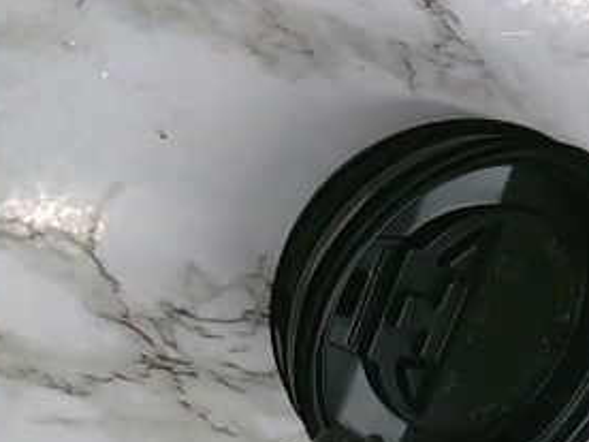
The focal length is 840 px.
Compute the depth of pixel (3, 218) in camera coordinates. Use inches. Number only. 8.2
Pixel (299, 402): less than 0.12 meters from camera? No
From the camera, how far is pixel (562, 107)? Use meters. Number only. 0.210
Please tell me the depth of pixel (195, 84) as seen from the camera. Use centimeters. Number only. 20.2
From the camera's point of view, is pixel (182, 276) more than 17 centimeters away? Yes
